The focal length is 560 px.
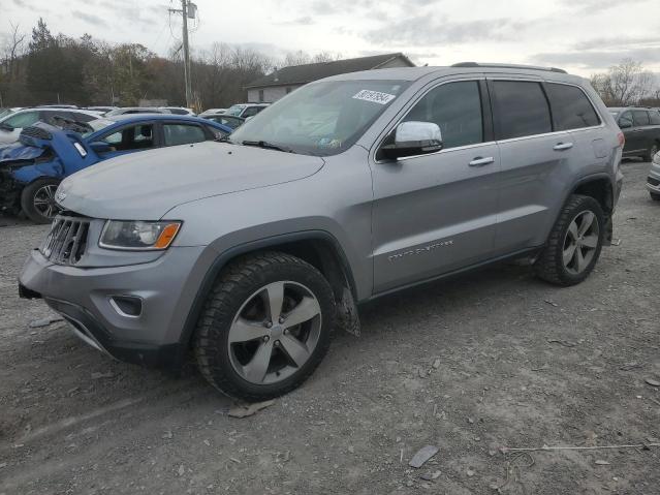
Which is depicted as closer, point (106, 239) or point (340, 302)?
point (106, 239)

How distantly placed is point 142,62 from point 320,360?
6832cm

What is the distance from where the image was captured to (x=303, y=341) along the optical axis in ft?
10.4

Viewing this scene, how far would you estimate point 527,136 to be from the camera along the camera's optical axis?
4244 millimetres

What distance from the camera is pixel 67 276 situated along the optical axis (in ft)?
8.85

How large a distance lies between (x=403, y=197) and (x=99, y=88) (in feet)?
199

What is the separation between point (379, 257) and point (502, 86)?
180 cm

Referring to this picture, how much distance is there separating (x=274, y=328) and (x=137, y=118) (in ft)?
19.2

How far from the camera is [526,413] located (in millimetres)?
2975

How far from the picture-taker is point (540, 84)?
177 inches

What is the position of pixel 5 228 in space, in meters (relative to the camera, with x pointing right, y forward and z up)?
(-4.35, 7.49, 0.25)

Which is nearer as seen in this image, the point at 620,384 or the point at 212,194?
the point at 212,194

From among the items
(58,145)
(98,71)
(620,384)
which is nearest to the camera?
(620,384)

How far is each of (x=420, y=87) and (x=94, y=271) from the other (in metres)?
2.27

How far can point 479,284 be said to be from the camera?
500 cm

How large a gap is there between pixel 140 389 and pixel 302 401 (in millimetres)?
966

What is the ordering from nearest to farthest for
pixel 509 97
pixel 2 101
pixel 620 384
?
pixel 620 384 → pixel 509 97 → pixel 2 101

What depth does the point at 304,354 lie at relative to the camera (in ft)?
10.3

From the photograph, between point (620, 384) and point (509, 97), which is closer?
point (620, 384)

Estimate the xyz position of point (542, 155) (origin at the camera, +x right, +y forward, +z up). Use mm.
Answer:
(1627, 4276, 703)

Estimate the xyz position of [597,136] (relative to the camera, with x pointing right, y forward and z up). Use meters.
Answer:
(2.28, 4.77, 0.94)

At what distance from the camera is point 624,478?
2.49m

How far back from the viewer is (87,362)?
11.7ft
